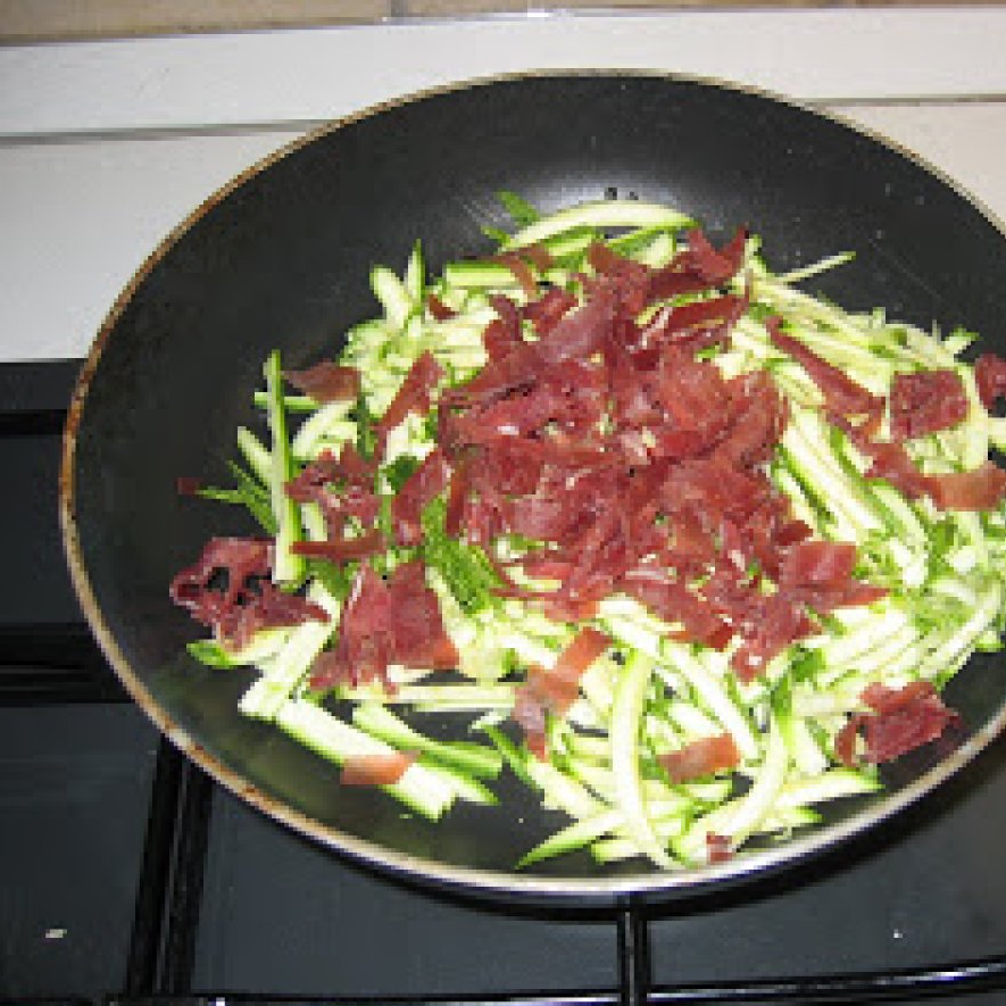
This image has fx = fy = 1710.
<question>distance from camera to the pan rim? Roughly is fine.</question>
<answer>42 centimeters</answer>
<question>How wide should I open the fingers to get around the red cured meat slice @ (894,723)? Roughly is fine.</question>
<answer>2 centimeters</answer>
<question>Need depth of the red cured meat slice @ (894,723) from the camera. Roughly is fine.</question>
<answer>48 centimeters</answer>
